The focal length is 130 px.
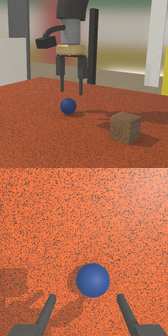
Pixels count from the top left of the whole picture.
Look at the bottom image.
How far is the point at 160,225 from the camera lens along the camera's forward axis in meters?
0.175

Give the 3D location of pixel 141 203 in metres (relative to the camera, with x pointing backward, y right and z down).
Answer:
(-0.171, 0.078, -0.065)

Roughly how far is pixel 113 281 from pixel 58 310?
0.342ft

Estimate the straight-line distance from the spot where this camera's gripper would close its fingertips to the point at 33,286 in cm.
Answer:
11.1

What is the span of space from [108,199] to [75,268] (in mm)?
110

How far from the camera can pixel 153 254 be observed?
7.25 inches

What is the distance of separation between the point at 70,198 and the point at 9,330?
25.4 centimetres

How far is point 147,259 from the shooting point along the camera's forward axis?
0.610 ft

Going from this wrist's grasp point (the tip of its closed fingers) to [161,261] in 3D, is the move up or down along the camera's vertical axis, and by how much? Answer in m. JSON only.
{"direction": "up", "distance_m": 0.036}

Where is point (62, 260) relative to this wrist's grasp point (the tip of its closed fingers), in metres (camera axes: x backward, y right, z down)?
(-0.058, -0.036, -0.036)

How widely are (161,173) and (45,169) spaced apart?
151mm

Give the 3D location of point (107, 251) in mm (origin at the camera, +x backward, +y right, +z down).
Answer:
(-187, 34, -2)

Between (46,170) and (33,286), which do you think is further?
(33,286)

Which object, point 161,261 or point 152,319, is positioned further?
point 152,319

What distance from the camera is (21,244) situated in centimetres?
19.4

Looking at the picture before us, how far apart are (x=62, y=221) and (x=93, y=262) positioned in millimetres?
75

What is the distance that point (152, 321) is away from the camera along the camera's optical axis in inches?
8.14

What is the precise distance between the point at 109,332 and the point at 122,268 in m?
0.116

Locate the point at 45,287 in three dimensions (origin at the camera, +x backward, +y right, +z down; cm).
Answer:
(-20.7, -6.2, 5.9)

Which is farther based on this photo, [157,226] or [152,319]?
[152,319]

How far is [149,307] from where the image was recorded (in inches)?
7.96

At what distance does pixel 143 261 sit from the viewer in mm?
187

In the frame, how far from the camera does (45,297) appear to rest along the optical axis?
21.1 centimetres

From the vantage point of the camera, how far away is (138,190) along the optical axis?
16.8 centimetres

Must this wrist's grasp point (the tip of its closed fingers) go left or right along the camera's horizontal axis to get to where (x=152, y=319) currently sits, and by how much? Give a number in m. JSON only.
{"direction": "right", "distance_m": 0.109}
